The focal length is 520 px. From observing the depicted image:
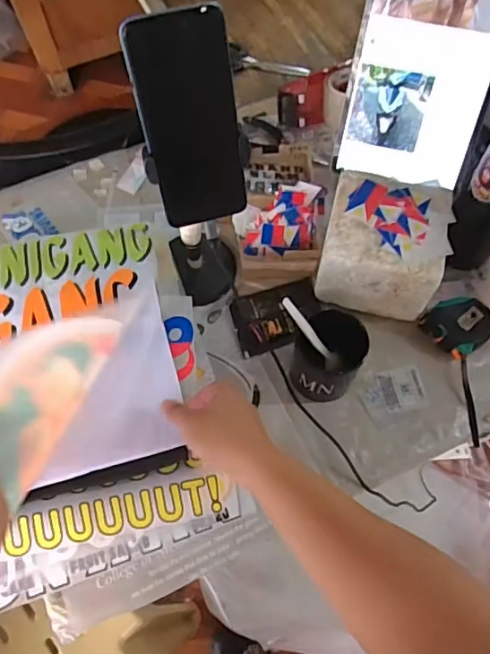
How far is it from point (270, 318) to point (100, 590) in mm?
380

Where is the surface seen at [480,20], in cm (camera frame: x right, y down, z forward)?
(25.8, -33.4, 58.6)

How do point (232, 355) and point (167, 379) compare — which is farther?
point (232, 355)

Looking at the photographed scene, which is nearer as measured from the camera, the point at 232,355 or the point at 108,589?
the point at 108,589

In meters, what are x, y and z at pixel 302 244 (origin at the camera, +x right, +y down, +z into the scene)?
(0.079, -0.114, 0.729)

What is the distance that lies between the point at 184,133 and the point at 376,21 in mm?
317

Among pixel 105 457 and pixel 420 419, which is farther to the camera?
pixel 420 419

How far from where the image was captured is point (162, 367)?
584mm

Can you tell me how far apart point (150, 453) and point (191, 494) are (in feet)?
0.202

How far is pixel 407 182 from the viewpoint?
66.8cm

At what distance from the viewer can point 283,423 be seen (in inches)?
25.30

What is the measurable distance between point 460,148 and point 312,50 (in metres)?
0.433

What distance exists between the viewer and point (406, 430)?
637 mm

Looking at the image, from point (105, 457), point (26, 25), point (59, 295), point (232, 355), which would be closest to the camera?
point (105, 457)

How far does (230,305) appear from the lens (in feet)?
2.307

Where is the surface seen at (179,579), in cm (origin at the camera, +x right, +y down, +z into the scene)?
(-7.3, 28.0, 56.9)

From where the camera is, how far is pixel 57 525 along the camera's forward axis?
54.3 cm

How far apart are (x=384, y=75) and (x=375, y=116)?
44mm

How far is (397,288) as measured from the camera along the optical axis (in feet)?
2.095

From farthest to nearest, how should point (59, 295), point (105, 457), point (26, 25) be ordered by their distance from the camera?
point (26, 25), point (59, 295), point (105, 457)

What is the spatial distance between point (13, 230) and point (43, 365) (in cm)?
37.1

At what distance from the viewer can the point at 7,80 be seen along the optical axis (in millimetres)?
2022

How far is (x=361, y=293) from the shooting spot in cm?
67.1
